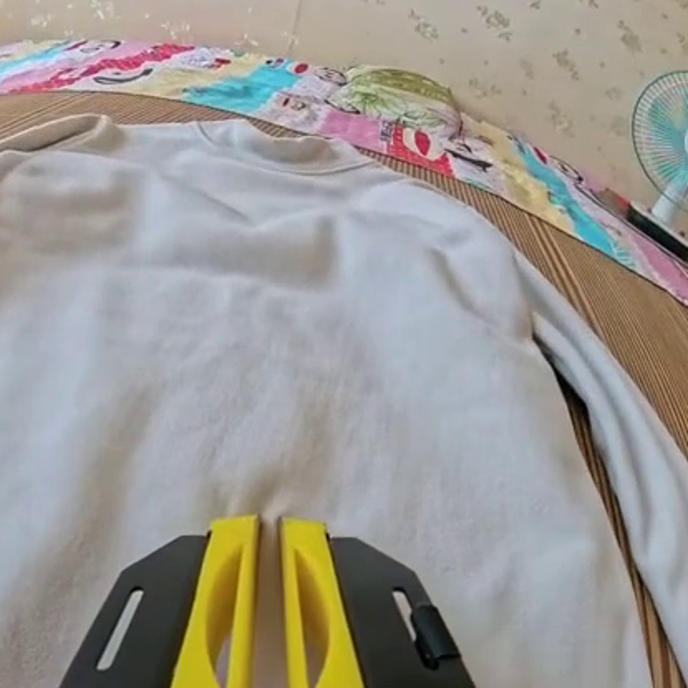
Operator: Compute the depth of the surface at (95, 488) in camera coordinates. Report lengths in m. No need to be exact. Leave out the unit.
Robot: 0.15
Operator: Point to a white long sleeve, then give the depth in m. Not visible? Then just say "none".
Robot: (194, 357), 0.22m
